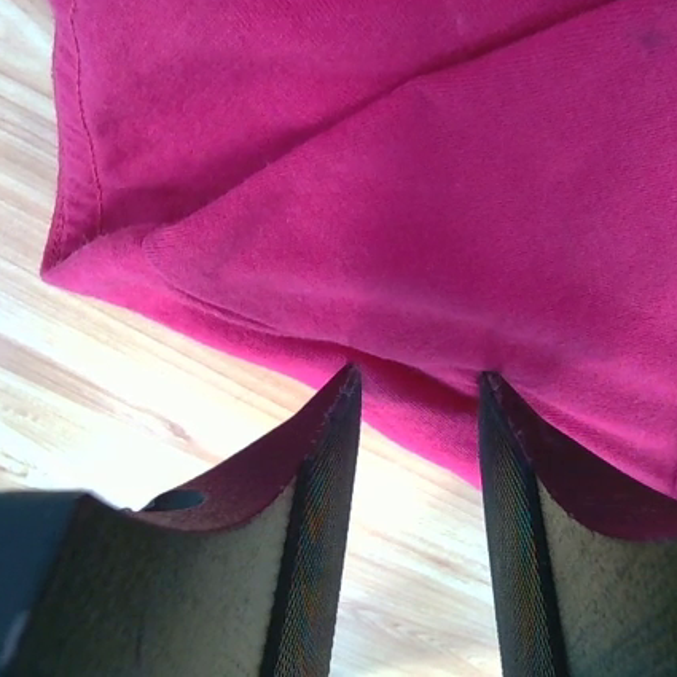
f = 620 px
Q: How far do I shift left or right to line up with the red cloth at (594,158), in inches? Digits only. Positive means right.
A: 1.2
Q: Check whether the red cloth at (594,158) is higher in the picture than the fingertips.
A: yes
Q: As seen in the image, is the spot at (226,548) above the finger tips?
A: no
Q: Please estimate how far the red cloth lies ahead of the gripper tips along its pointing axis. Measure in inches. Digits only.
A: 0.3
